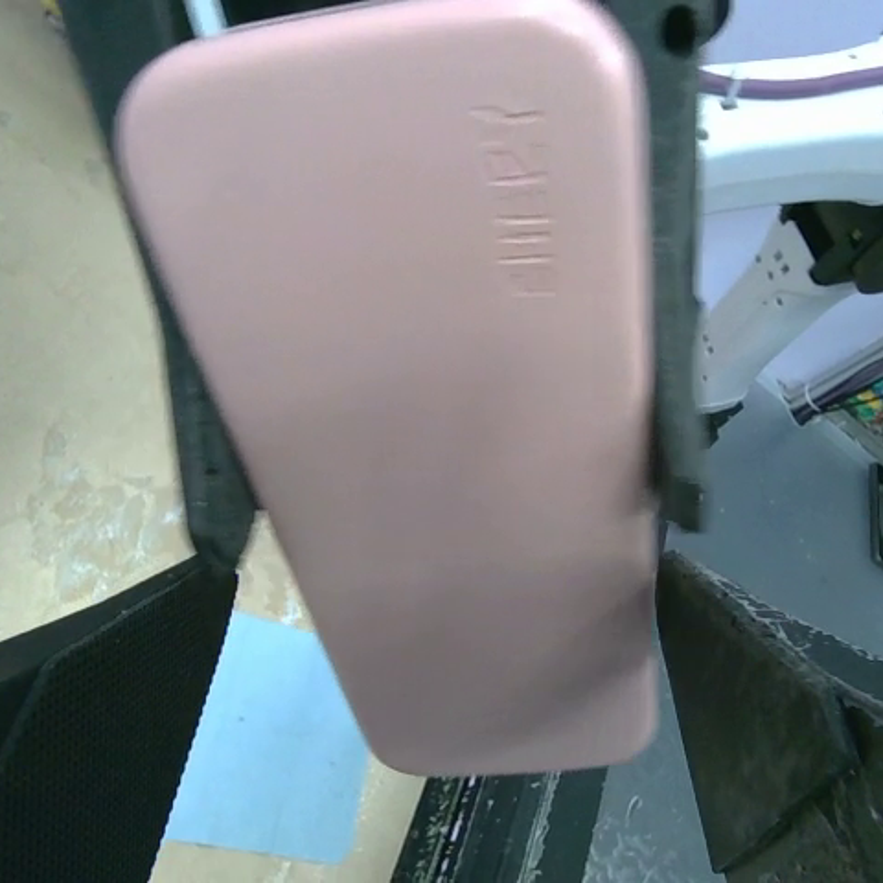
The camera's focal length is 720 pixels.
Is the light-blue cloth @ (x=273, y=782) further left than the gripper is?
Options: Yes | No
Yes

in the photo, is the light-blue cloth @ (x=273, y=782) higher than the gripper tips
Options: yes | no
no

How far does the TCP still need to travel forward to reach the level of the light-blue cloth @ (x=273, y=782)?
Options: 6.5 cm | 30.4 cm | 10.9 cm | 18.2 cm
6.5 cm

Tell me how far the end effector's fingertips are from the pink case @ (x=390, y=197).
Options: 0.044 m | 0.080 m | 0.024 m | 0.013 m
0.080 m

